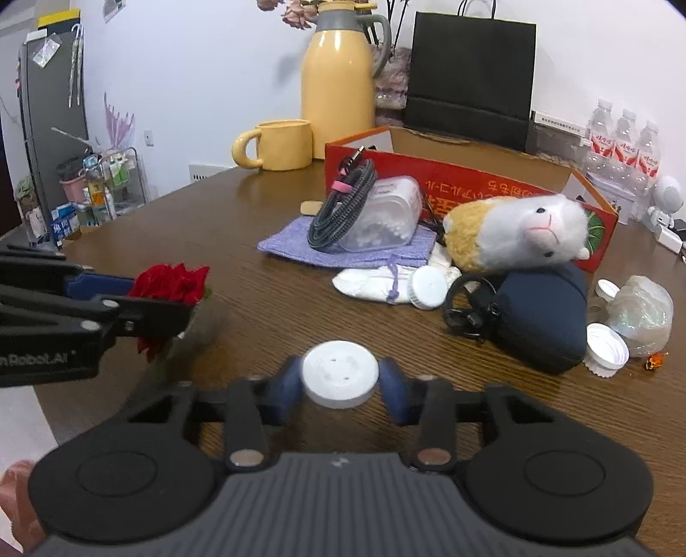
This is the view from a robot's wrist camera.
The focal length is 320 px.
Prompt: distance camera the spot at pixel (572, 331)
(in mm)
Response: Close to 154mm.

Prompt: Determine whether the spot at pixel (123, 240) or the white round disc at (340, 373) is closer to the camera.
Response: It's the white round disc at (340, 373).

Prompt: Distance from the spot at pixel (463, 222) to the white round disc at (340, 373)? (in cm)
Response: Roughly 14.6cm.

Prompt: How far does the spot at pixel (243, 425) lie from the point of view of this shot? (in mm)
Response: 68mm, roughly.

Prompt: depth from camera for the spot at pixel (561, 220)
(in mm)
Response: Maybe 159mm.

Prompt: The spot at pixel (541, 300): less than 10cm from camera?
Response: No

